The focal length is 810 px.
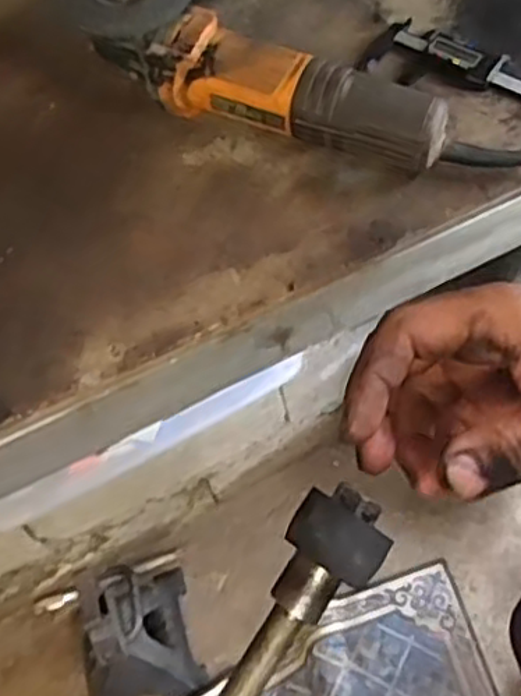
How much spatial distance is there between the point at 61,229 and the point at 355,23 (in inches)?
11.84

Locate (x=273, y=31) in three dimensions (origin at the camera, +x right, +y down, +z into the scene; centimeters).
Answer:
(1.1, -27.1, 65.9)

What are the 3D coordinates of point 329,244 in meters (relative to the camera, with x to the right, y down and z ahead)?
(0.047, -0.071, 0.539)

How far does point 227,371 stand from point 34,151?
22.9 centimetres

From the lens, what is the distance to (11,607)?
4.718 feet

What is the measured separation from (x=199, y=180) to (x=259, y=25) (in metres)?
0.177

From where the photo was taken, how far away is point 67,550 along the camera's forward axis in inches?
54.29

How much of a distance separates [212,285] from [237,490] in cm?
100.5

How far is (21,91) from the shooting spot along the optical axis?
0.644m

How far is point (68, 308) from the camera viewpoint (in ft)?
1.779

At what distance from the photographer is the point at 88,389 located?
0.515 meters

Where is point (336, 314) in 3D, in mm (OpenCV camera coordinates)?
(55, -26, 582)

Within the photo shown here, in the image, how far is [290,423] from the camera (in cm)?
136.7

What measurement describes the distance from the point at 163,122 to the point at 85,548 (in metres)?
0.956

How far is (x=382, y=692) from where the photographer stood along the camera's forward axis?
1.334m

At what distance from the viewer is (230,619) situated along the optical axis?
1.417m

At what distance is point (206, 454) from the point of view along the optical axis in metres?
1.360

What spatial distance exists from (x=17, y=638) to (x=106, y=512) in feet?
0.972
